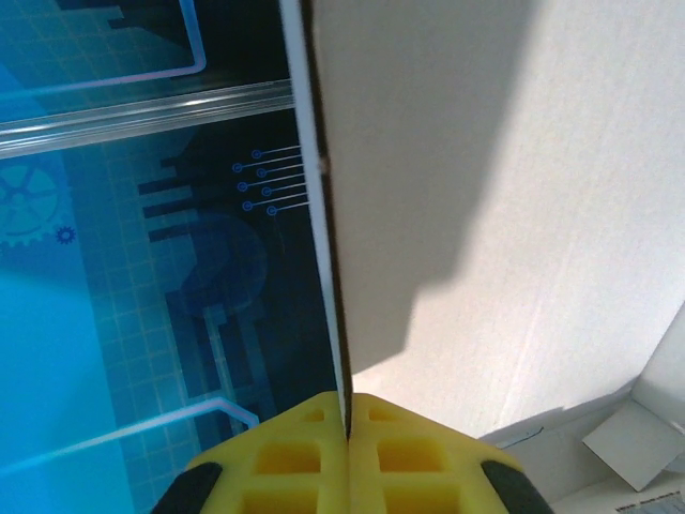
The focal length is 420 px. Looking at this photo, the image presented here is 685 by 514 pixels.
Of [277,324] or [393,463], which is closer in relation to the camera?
[393,463]

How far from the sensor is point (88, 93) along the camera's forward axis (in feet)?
2.15

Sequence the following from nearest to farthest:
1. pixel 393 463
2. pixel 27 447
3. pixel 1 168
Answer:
pixel 393 463 < pixel 27 447 < pixel 1 168

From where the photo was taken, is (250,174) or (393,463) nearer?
(393,463)

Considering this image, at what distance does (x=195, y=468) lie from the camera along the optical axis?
6.3 centimetres

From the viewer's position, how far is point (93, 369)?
64.5 centimetres

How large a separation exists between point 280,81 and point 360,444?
78.7 cm

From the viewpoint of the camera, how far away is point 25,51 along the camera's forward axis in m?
0.55

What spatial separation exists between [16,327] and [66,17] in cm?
45.3

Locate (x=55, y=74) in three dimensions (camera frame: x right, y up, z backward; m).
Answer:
(-0.419, 0.271, -0.601)

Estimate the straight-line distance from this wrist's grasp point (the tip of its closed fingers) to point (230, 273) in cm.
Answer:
64.6

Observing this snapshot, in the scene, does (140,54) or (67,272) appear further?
(67,272)

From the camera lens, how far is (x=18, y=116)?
2.167ft

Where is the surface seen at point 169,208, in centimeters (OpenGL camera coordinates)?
(-29.8, 9.1, -71.3)

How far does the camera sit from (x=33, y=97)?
0.63 m

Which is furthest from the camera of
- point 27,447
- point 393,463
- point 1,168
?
point 1,168

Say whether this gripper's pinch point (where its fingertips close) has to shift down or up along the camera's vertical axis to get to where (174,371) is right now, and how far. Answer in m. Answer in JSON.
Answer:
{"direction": "down", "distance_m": 0.140}

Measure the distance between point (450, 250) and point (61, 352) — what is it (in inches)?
28.72

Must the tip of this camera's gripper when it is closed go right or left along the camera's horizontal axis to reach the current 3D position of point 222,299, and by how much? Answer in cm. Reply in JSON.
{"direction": "left", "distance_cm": 20.5}

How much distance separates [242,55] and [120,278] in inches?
16.25

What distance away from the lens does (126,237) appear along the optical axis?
69.2 cm

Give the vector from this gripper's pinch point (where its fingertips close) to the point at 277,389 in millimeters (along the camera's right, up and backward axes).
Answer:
(-110, -175, -593)

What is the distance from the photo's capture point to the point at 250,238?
2.386 feet

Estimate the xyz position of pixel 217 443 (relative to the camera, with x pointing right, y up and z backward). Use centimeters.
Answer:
(-19.8, -28.7, -65.5)

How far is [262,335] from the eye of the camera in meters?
0.70

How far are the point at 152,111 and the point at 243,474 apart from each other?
787 mm

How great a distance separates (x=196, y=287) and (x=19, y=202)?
1.034 ft
